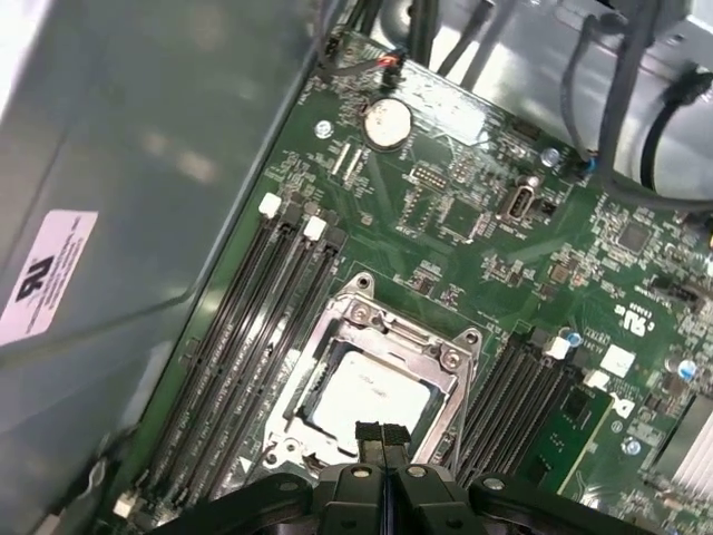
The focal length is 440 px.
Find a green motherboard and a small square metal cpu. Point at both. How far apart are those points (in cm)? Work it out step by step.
Green motherboard: pixel (479, 227), depth ≈ 20.2 cm
Small square metal cpu: pixel (370, 365), depth ≈ 20.0 cm
Difference across the image ≈ 8.0 cm
Depth difference = 20.2 − 20.0 = 0.2 cm
Distance = √(difference across the image² + depth difference²) = √(8.0² + 0.2²) = 8.0 cm
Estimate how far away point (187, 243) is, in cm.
16.3
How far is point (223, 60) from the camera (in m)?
0.12
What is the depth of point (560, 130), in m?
0.21
